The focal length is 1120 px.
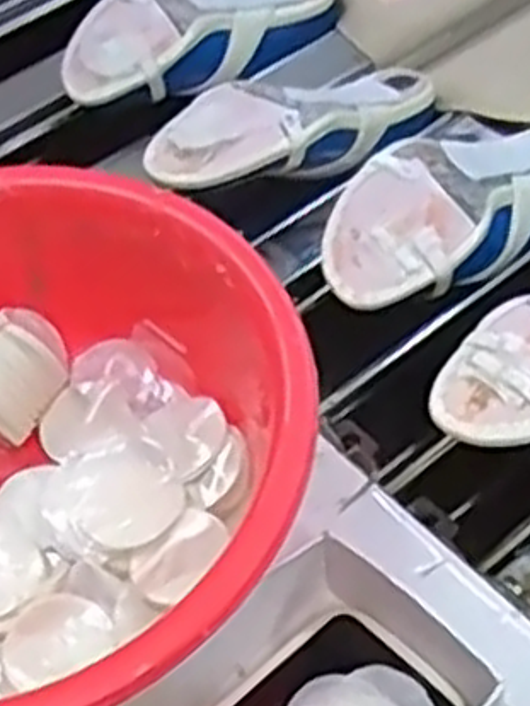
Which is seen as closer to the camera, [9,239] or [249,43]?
[9,239]

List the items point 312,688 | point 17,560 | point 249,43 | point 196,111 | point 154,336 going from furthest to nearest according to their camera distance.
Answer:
point 249,43, point 196,111, point 154,336, point 17,560, point 312,688

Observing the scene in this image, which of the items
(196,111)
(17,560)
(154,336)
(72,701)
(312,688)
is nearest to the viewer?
(72,701)

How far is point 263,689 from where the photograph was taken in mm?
471

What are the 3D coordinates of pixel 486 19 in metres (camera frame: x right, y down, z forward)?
(0.176, -0.265, 0.895)

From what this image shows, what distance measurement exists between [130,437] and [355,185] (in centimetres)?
21.8

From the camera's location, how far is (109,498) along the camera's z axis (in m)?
0.535

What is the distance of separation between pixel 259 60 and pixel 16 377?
0.380 meters

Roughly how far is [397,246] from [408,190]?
0.038 m

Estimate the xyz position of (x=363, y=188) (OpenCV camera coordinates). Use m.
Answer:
(0.059, -0.097, 0.666)

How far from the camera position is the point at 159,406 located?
0.578 metres

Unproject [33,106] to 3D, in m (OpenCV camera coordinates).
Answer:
(-0.174, -0.185, 0.850)

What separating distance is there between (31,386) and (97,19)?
347mm

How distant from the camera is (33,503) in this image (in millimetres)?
544

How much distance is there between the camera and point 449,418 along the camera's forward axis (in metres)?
0.559

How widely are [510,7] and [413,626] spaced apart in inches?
23.13

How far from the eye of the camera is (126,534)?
0.518 m

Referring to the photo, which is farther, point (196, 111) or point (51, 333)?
point (196, 111)

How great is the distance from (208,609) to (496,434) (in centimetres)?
20.1

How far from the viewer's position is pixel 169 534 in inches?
20.25

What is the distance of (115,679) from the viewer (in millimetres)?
394

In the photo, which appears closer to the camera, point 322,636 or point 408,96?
point 322,636

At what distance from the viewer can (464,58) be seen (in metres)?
0.864
